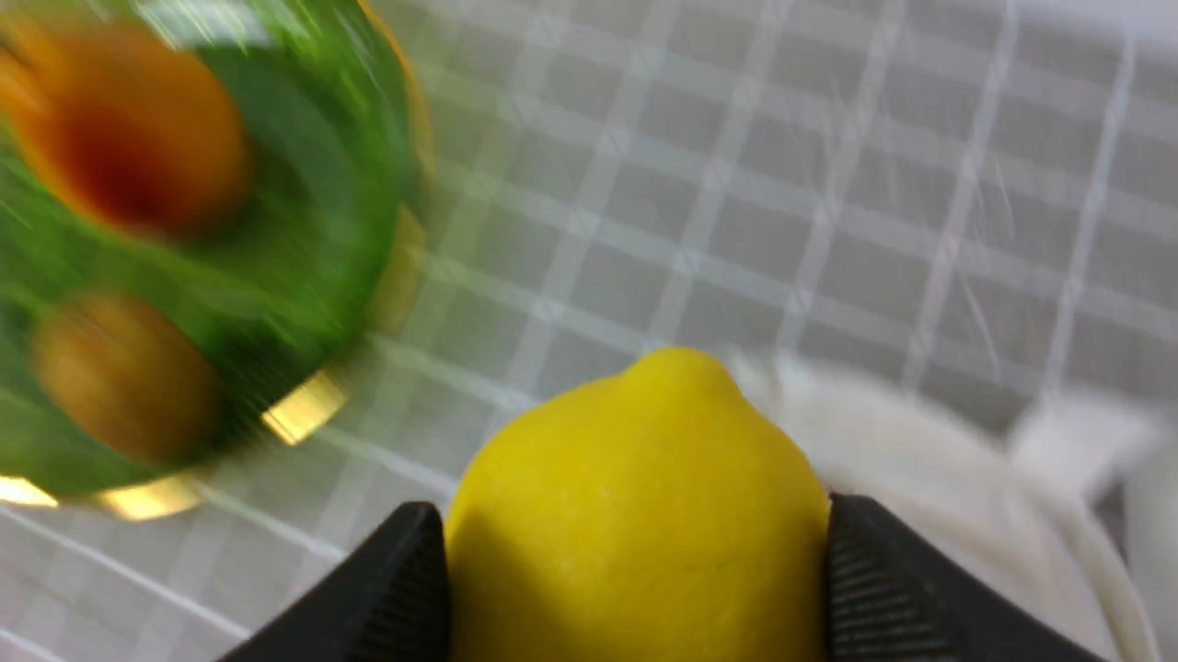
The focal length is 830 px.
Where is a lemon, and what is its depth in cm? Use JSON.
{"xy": [636, 525], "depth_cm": 9.9}
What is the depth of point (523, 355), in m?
0.341
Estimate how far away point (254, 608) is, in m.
0.324
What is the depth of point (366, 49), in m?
0.362
